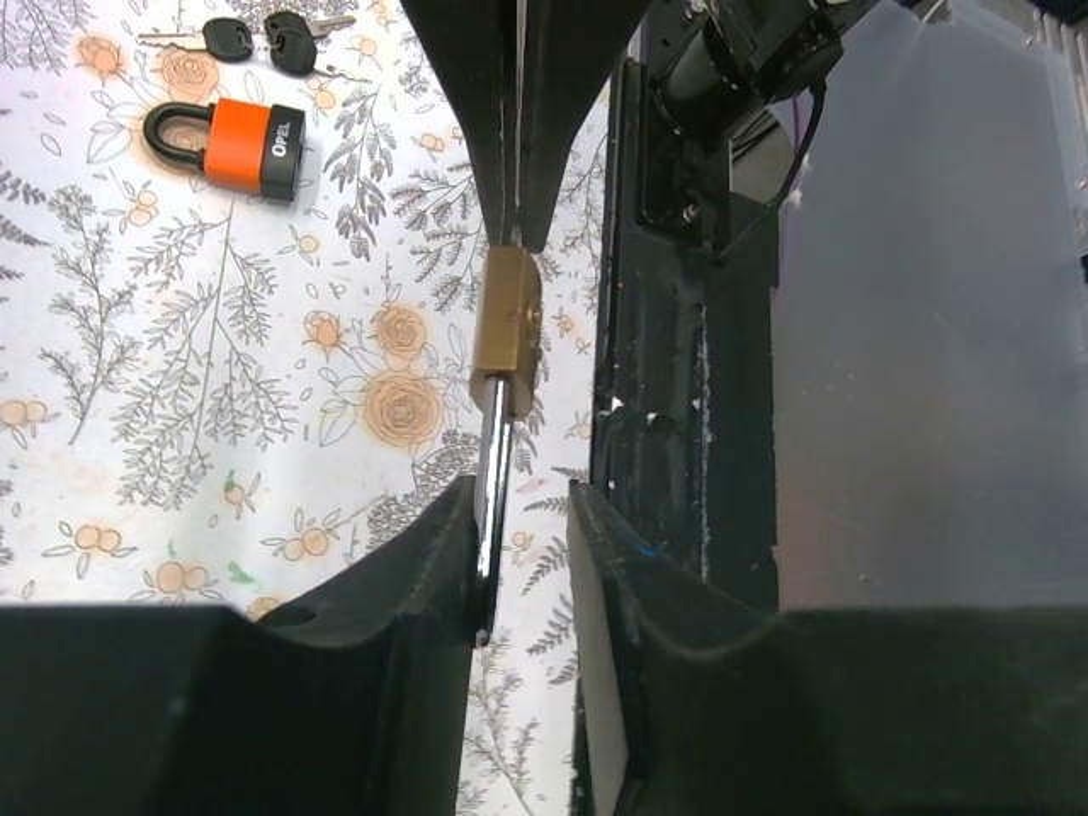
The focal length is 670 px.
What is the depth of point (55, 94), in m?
0.312
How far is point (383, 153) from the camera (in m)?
0.372
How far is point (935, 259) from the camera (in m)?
0.548
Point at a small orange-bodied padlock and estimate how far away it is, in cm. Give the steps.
Pixel: (250, 153)
Opposite edges: (143, 133), (302, 155)
Apparent span = √((302 - 143)² + (155 - 133)²) = 161 px
True span ≈ 7.4 cm
Depth = focal length × true span / apparent span = 670 × 7.4 / 161 = 30.8 cm
